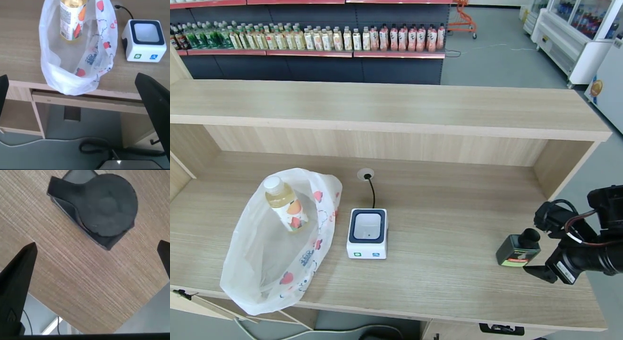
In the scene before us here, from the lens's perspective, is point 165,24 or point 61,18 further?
point 165,24

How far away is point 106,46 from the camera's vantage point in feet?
1.471

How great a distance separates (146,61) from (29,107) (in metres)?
0.723

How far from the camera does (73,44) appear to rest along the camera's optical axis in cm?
50.1

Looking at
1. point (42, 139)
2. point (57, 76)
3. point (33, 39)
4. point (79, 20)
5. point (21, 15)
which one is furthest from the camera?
point (42, 139)

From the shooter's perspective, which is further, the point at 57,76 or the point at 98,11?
the point at 98,11

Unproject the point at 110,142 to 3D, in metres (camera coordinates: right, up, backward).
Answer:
(0.154, -0.357, -1.051)

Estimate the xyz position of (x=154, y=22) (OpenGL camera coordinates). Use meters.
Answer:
(0.194, 0.179, -0.507)

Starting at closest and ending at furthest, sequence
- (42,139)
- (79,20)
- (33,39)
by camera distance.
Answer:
(79,20), (33,39), (42,139)

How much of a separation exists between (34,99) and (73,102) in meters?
0.127

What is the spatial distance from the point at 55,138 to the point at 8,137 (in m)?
0.298

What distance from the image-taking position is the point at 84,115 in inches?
44.33

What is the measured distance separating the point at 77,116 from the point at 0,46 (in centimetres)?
74.7

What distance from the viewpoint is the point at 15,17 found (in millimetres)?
545

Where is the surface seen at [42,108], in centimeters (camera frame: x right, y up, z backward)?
(-20.4, -11.4, -77.4)

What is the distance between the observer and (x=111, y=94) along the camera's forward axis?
0.444 meters

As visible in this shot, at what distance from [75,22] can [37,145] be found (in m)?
0.794

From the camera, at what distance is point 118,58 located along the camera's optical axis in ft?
1.652

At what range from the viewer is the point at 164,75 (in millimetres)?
494

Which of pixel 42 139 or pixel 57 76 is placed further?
pixel 42 139

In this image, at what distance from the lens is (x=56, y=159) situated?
3.085 ft

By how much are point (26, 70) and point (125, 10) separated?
0.451 m

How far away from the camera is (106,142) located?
104.7 cm
